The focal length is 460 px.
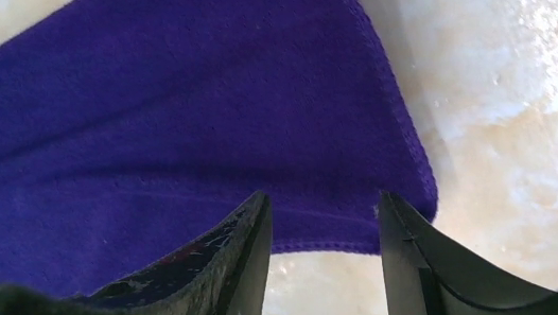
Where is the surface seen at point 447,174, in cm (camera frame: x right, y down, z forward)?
(6.9, 0.7, 18.2)

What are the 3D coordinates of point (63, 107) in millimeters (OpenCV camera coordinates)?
(-101, -24, 230)

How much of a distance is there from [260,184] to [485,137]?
9.8cm

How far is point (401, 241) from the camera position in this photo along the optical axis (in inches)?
3.96

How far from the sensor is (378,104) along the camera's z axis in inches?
6.90

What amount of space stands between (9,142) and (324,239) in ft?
0.55

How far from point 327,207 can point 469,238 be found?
0.06 metres

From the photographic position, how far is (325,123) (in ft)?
0.61

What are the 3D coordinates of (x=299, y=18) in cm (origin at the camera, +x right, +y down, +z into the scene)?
(0.8, -5.4, 17.6)

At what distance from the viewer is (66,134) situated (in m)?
0.23

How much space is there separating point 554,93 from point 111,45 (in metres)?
0.18

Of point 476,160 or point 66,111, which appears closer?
point 476,160

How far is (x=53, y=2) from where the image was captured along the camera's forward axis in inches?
8.49

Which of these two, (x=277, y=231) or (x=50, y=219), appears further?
(x=50, y=219)

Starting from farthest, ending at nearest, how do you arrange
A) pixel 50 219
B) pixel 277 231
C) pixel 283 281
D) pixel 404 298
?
pixel 50 219, pixel 283 281, pixel 277 231, pixel 404 298

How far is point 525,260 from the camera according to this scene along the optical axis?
18.3 centimetres

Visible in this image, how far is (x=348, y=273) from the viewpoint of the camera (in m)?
0.21

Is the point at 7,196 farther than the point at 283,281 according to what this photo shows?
Yes

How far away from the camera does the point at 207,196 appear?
22.0 centimetres

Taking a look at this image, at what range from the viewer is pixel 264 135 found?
19.9cm

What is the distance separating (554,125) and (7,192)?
26.6cm

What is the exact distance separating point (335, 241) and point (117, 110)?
0.12 meters

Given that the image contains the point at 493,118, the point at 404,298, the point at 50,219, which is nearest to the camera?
the point at 404,298
